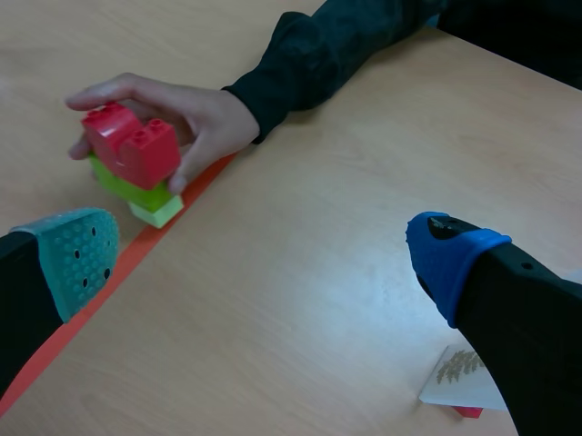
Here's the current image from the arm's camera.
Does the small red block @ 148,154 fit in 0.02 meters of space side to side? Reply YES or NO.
NO
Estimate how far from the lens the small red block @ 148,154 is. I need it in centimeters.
About 25.8 centimeters
